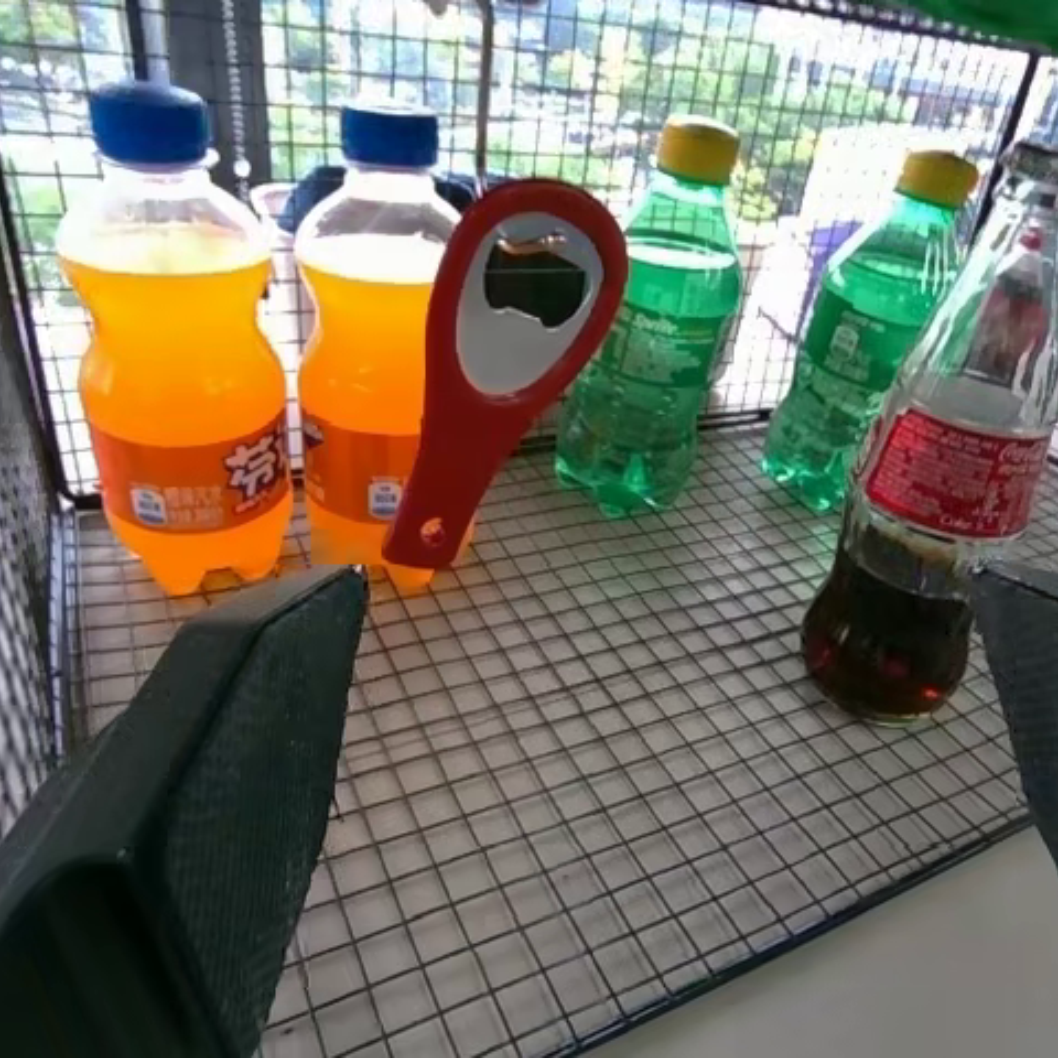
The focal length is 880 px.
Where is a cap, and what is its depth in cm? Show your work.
Pixel: (148, 122)
Edge pixels: (148, 82), (148, 164)
Apparent span = 164 − 82 = 82 px
True span ≈ 2.1 cm
Distance from the camera = focal length × true span ÷ apparent span = 880 × 2.1 ÷ 82 = 22.5 cm
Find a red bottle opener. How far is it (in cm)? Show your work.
Pixel: (497, 364)
Edge pixels: (435, 567), (563, 183)
Apparent span = √((563 − 435)² + (567 − 183)²) = 405 px
True span ≈ 9.7 cm
Distance from the camera = focal length × true span ÷ apparent span = 880 × 9.7 ÷ 405 = 21.1 cm
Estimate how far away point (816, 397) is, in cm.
39.2
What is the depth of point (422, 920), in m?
0.210
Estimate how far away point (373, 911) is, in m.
0.210
